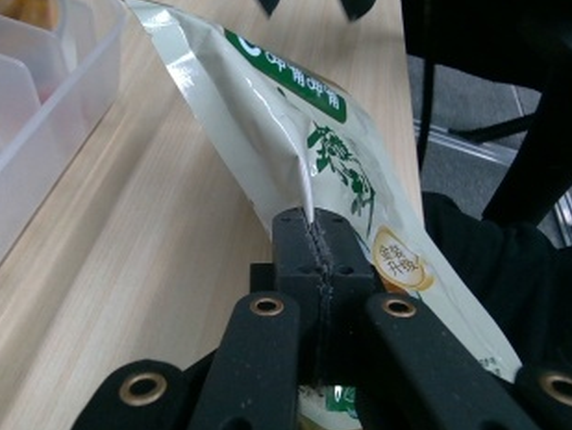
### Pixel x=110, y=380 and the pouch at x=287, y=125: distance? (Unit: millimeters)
About 90 mm apart.

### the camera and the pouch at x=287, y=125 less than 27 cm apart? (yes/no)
yes

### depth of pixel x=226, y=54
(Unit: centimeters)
12.1 cm, roughly.

